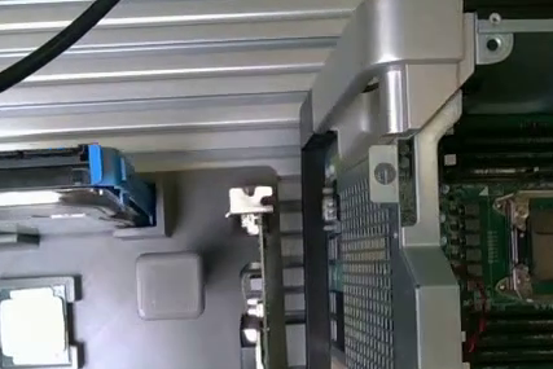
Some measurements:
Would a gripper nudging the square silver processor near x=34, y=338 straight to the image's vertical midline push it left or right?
right

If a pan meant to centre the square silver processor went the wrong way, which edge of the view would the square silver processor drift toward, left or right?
left

